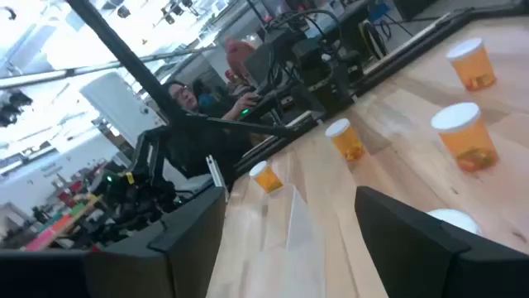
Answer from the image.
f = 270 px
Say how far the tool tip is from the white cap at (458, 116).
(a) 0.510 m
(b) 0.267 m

b

